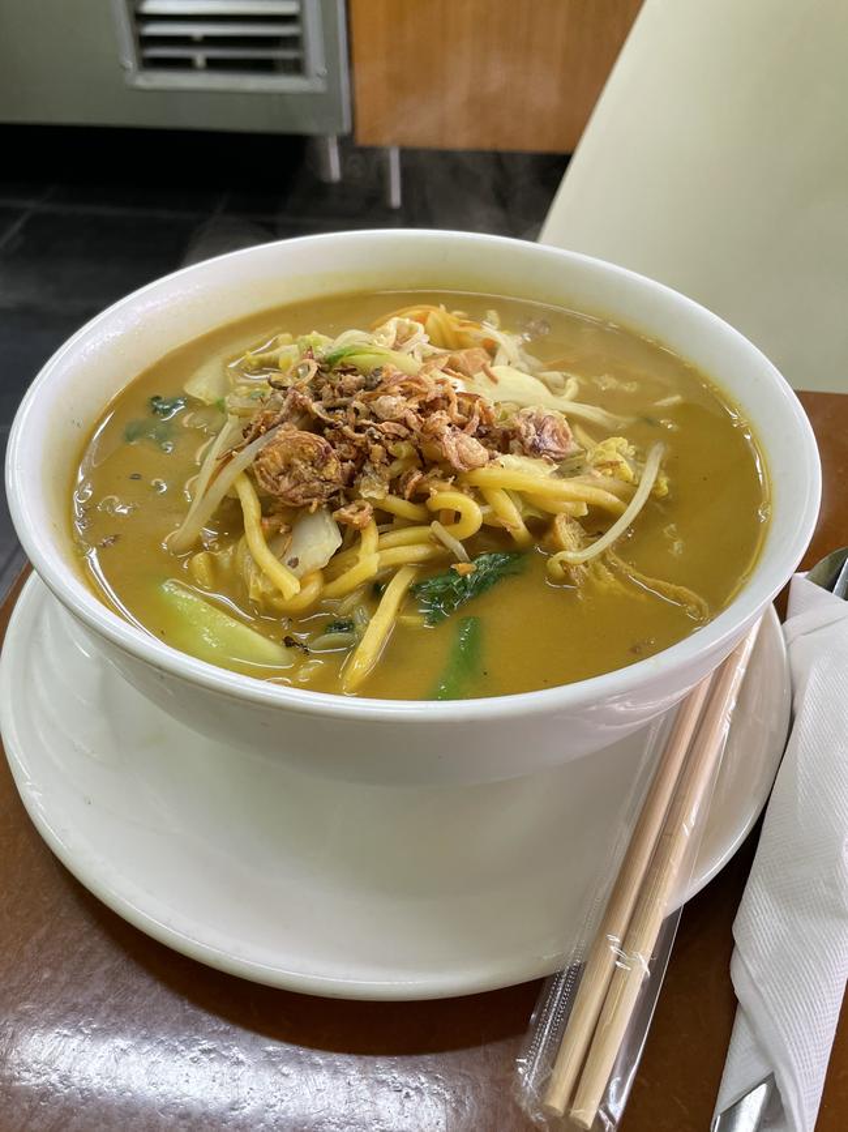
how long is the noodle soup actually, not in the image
About 18.9 centimetres
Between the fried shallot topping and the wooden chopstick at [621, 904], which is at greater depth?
The fried shallot topping
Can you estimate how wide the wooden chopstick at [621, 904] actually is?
About 0.6 centimetres
